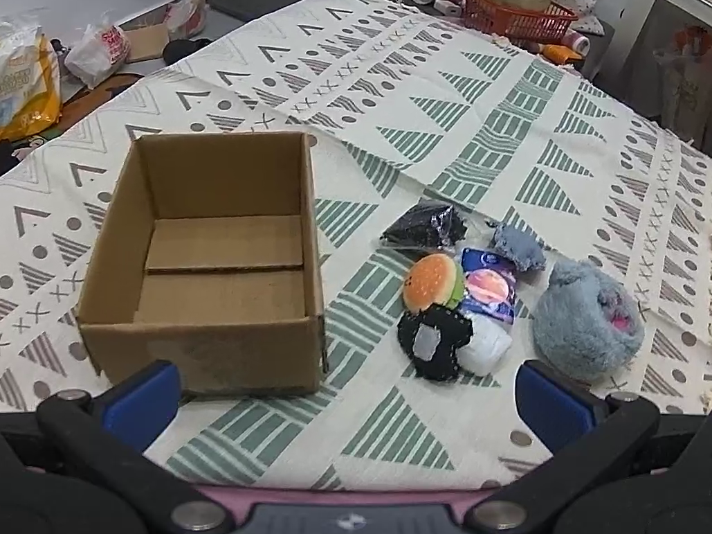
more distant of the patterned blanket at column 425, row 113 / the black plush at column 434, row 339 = patterned blanket
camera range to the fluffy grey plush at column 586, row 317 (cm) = 36
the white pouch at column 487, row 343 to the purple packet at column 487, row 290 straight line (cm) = 6
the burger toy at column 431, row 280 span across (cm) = 5
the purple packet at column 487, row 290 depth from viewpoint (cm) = 42
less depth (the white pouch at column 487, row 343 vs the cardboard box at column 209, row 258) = white pouch
